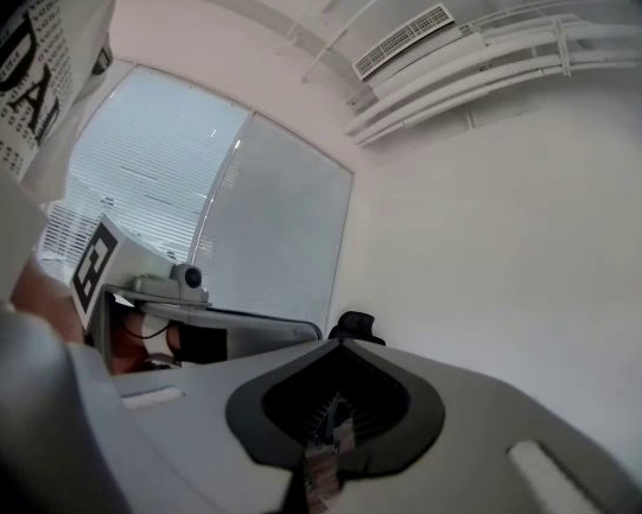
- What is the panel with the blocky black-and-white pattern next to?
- It is next to a small grey device with a round dark lens.
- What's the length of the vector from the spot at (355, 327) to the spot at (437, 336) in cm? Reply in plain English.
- Straight-line distance, the spot at (355, 327) to the spot at (437, 336): 62 centimetres.
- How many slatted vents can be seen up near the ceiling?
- One vent
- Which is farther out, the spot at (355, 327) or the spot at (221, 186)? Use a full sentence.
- Of the two, the spot at (355, 327) and the spot at (221, 186), the farther is the spot at (355, 327).
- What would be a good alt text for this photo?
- A tilted wide-angle view of a white room with window blinds, pale overhead pipes and grey and black equipment in the foreground.
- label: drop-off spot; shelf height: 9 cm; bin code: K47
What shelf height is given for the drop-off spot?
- The shelf height given is 9 cm.
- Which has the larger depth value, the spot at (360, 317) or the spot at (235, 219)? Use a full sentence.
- Of the pair the spot at (360, 317) and the spot at (235, 219), the one farther out is the spot at (360, 317).
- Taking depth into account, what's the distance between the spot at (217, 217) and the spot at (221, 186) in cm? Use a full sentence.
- A straight line from the spot at (217, 217) to the spot at (221, 186) would be 22 centimetres long.
